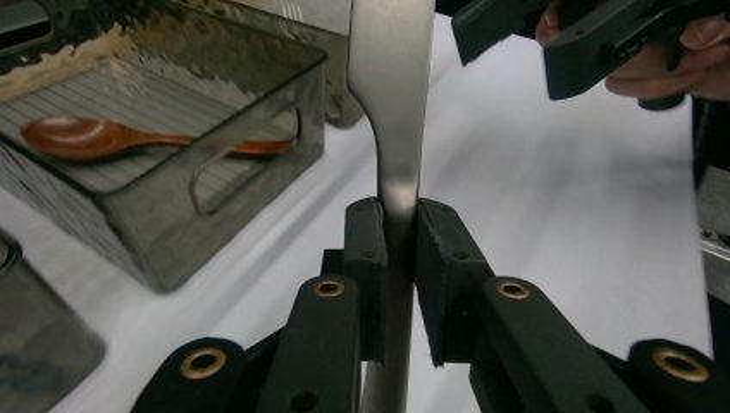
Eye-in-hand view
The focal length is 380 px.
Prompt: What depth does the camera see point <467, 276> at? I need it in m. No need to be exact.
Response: Somewhere near 0.07 m.

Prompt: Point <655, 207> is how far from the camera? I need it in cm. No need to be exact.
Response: That's 27 cm.

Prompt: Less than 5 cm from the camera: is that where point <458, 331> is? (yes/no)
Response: No.

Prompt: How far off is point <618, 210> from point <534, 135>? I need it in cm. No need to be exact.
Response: It comes to 9 cm.

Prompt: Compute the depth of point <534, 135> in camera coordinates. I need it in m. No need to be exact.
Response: That's 0.32 m.

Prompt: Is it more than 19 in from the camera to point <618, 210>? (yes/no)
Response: No.

